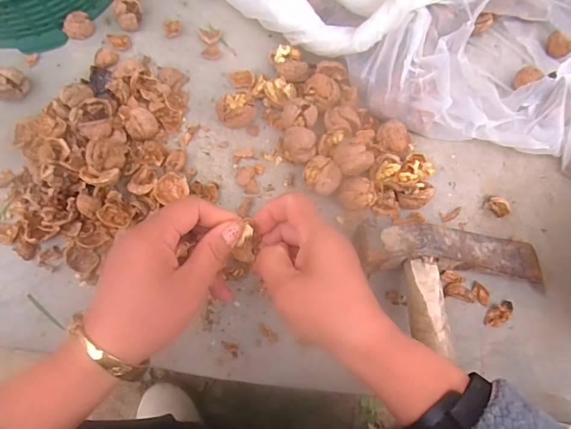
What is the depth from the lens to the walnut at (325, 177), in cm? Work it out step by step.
Opposite edges: (308, 161), (336, 189)
True size across the view: about 3.9 cm
Apparent size = sqrt((336 - 308)^2 + (189 - 161)^2) = 40 px
Focal length: about 410 px
Distance from the camera = focal length * true size / apparent size = 410 * 3.9 / 40 = 40.0 cm
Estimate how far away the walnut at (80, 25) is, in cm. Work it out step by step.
Opposite edges: (62, 26), (94, 26)
True size across the view: about 3.5 cm
Apparent size = 94 - 62 = 32 px
Distance from the camera = focal length * true size / apparent size = 410 * 3.5 / 32 = 44.8 cm
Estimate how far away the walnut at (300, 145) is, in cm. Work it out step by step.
Opposite edges: (298, 126), (298, 163)
True size across the view: about 3.8 cm
Apparent size = 163 - 126 = 37 px
Distance from the camera = focal length * true size / apparent size = 410 * 3.8 / 37 = 42.1 cm
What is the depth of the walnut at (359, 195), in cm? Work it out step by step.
Opposite edges: (337, 194), (376, 194)
True size across the view: about 3.9 cm
Apparent size = 376 - 337 = 39 px
Distance from the camera = focal length * true size / apparent size = 410 * 3.9 / 39 = 41.0 cm
